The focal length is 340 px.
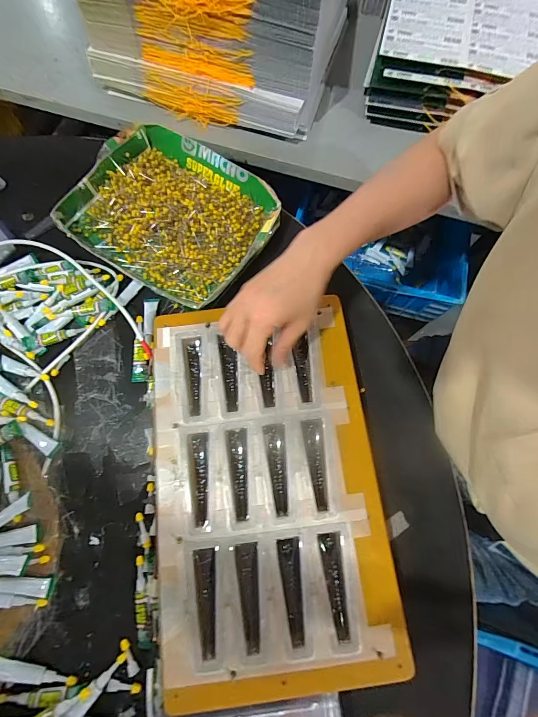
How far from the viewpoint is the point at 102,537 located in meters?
0.377

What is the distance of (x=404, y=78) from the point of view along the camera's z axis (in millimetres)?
476

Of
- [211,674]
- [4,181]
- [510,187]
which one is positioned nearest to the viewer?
[510,187]

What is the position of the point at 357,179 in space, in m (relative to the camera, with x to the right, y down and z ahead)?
(0.134, -0.273, 0.513)

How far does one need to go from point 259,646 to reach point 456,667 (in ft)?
0.651

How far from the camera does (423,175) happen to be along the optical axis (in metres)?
0.330

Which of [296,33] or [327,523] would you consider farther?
[296,33]

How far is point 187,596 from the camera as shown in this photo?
32.5 cm

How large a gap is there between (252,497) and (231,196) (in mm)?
398

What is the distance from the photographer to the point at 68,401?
41.9 cm

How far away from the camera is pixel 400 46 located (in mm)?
465

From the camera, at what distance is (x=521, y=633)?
1.898 feet

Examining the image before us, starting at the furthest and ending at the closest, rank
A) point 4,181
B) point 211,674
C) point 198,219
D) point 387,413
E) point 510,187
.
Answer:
1. point 4,181
2. point 198,219
3. point 387,413
4. point 211,674
5. point 510,187

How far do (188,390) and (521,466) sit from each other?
12.07 inches

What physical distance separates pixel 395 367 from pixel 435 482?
14.2 centimetres

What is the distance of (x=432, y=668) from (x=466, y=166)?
47.5 centimetres

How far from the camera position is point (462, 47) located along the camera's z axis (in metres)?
0.467

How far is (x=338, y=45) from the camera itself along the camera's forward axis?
0.612 m

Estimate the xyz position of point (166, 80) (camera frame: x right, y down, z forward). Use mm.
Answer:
(-155, -421, 508)

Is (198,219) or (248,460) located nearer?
(248,460)

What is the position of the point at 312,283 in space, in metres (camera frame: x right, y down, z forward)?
(0.039, -0.069, 0.309)

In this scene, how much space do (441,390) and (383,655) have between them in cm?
25.0

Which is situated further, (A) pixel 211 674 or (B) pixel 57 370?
(B) pixel 57 370
